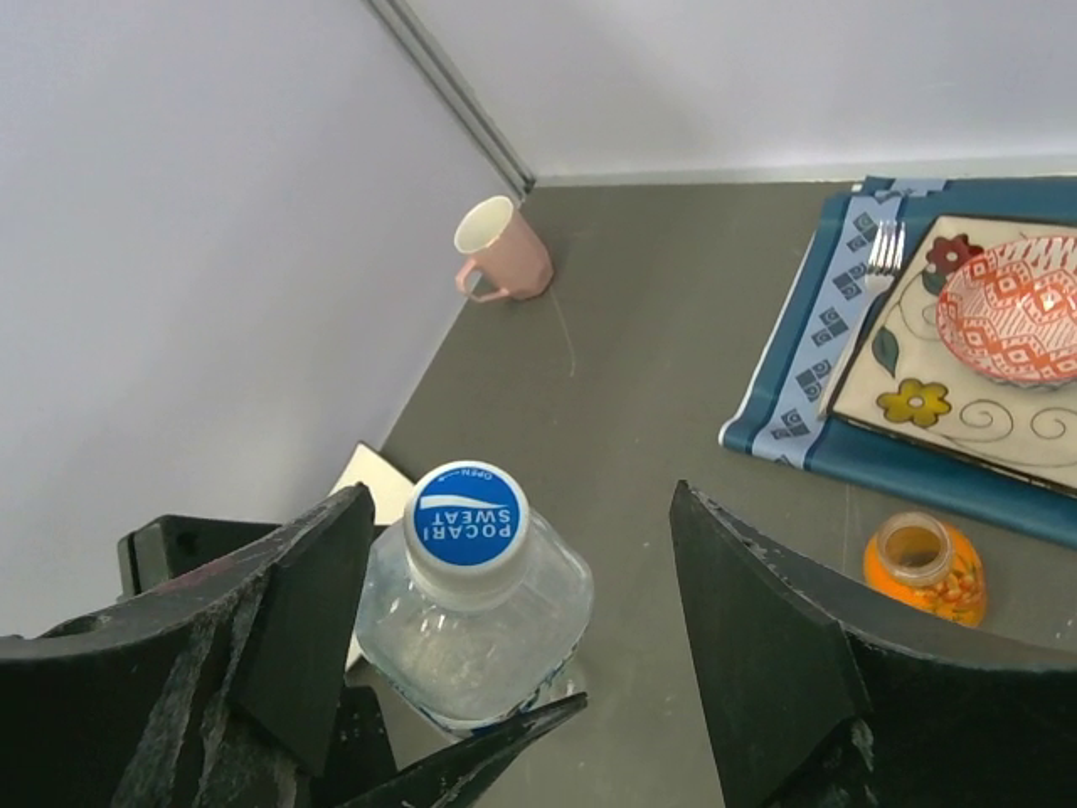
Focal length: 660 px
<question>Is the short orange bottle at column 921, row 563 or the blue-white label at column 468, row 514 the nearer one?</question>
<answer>the blue-white label</answer>
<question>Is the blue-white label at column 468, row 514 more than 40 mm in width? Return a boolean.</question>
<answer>false</answer>
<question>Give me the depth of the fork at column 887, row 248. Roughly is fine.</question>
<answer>584 mm</answer>
